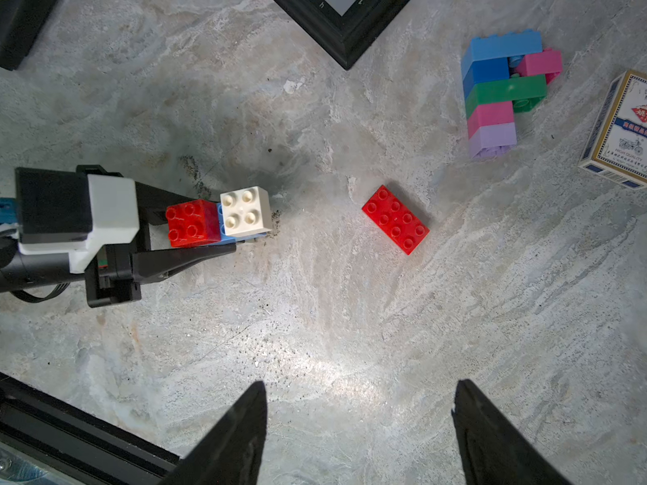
> If paint floods the photo upward from the bottom, does the joined multicoloured lego block near (x=491, y=91) stay clear of it longer than the loose red oblong brick near (x=396, y=219)?
yes
> Reading the photo as a north-up map, which of the red square brick near (x=192, y=223) or the joined multicoloured lego block near (x=491, y=91) would you reach first when walking in from its southern edge?
the red square brick
> Claim one: the red square brick near (x=192, y=223) sits left of the loose red oblong brick near (x=396, y=219). Claim two: the red square brick near (x=192, y=223) sits right of the loose red oblong brick near (x=396, y=219). Which claim is true, the second claim or the first claim?
the first claim
> If the picture were rotated 270 degrees clockwise, would the red square brick near (x=192, y=223) appear below or above the joined multicoloured lego block near (x=491, y=91)?
below
> In a horizontally flipped copy of this image, which side of the joined multicoloured lego block near (x=491, y=91) would the cream square brick near (x=244, y=211) be on, right or left?
right
> Is nudging the cream square brick near (x=244, y=211) to the right in the camera frame the way to close the gap between it and the gripper?
yes
